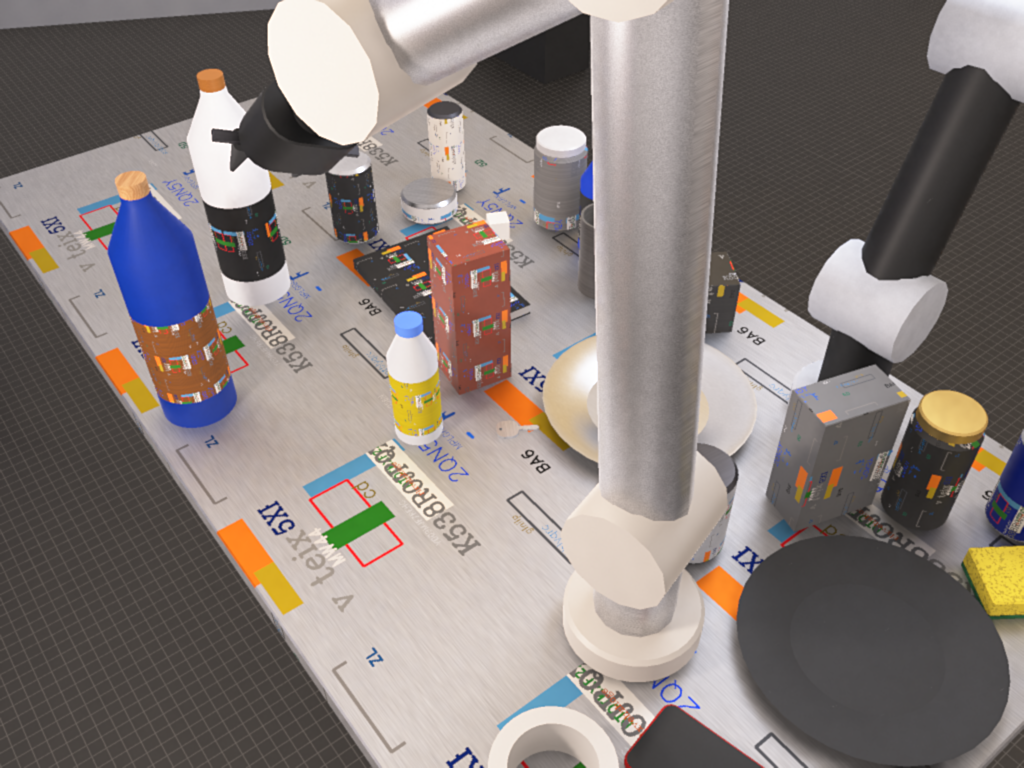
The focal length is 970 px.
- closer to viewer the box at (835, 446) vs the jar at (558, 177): The box.
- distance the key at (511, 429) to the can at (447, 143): 21.1 inches.
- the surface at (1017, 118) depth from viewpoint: 129.0 inches.
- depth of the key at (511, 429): 45.0 inches.
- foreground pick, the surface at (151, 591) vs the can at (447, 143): The can at (447, 143).
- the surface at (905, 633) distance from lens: 36.9 inches.
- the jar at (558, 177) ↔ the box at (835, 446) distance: 24.0 inches.
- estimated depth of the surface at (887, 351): 39.8 inches.
